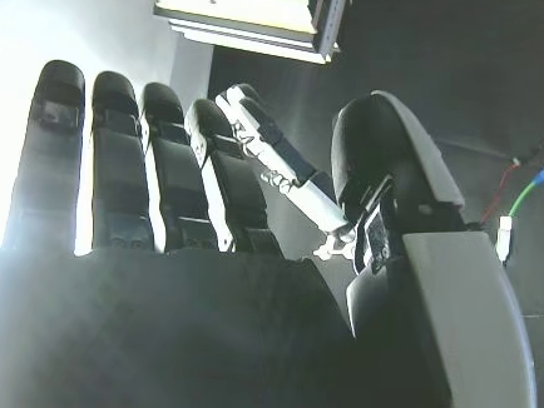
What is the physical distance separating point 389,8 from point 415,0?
0.050 m

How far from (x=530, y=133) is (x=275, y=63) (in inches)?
20.01

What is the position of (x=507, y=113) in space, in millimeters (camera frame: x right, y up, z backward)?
(447, 173, -769)

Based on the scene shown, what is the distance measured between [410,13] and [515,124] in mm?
291

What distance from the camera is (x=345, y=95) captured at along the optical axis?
78.0 cm

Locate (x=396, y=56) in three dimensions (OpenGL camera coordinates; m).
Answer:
(0.232, 0.274, -0.763)

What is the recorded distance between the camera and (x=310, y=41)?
0.413 meters

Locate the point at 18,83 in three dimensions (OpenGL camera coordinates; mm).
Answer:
(-305, 146, -469)

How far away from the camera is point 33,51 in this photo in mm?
479

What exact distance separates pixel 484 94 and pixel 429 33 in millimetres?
156

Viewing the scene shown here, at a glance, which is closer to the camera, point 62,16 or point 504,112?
point 62,16

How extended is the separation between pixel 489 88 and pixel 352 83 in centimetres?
25.9

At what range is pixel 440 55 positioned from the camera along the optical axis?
76.2 cm

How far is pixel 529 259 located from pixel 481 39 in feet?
1.471

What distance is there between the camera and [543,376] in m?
0.833

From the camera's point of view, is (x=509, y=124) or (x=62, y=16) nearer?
(x=62, y=16)

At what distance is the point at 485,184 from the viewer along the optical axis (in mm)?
793

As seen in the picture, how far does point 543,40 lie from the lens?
751 millimetres

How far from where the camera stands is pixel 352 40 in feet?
2.519

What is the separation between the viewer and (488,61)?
76.2 centimetres
